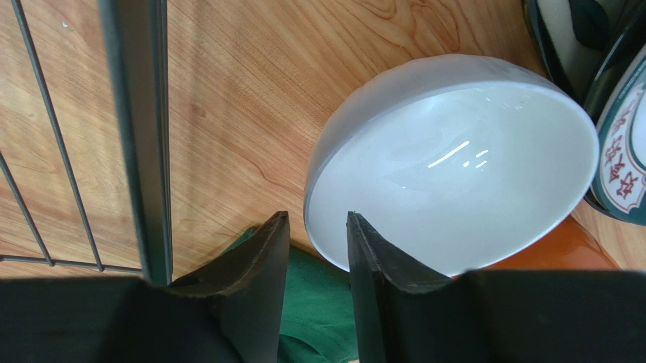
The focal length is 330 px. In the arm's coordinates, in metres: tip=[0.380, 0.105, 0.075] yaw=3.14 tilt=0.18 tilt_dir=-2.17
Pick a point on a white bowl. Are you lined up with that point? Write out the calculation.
White bowl: pixel (455, 166)
Spot straight below the gripper: (308, 145)
Error right in the picture ≈ 0.072 m
Error up in the picture ≈ 0.006 m, ignoring height (the point only appears below the landing spot because of the viewpoint)
Picture right, in the arm's axes = (cos(yaw), sin(yaw)) = (cos(3.14), sin(3.14)) = (-1.000, 0.002)
Picture up, in the arm's axes = (-sin(yaw), cos(yaw)) = (-0.002, -1.000)
Move = error right * picture right + error up * picture up = 0.072 * (-1.000, 0.002) + 0.006 * (-0.002, -1.000) = (-0.072, -0.006) m
Target = tip + move = (0.380, 0.105) + (-0.072, -0.006) = (0.308, 0.099) m
Distance to move = sqrt((-0.072)^2 + (-0.006)^2) = 0.072 m
Lined up (within 0.02 m)? 0.072 >= 0.02, so no
